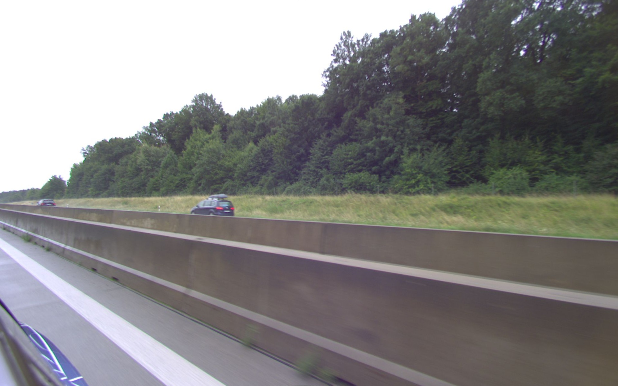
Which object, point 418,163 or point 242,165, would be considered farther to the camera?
point 242,165

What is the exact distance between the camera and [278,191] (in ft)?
181

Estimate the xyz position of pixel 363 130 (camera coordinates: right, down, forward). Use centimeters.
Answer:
(863, -868, 4688)

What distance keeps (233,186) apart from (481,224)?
156 ft

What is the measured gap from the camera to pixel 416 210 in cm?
2701

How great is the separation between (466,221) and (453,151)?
67.6 feet

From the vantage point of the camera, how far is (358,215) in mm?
28743

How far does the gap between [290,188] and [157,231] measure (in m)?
42.3

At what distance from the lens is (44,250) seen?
951cm

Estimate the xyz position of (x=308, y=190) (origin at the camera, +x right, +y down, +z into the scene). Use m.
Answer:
(0.67, -0.25, 50.12)

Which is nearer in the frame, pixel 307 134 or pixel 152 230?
pixel 152 230

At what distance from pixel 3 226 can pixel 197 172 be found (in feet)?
167

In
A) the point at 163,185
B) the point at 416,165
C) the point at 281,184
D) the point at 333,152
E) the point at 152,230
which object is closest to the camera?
the point at 152,230

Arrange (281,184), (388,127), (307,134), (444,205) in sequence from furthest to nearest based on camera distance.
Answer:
1. (307,134)
2. (281,184)
3. (388,127)
4. (444,205)

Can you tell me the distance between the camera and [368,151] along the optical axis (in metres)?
47.4

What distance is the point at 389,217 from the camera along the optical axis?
27260mm

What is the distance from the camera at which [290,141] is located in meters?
58.2

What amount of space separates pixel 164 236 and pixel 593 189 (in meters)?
35.3

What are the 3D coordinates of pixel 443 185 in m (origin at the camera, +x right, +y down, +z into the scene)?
(16.24, -0.78, 37.59)

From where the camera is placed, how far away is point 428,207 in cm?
2653

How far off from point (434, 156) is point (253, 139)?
44.6 m

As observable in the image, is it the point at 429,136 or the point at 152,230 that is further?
the point at 429,136

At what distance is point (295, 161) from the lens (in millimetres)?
56863
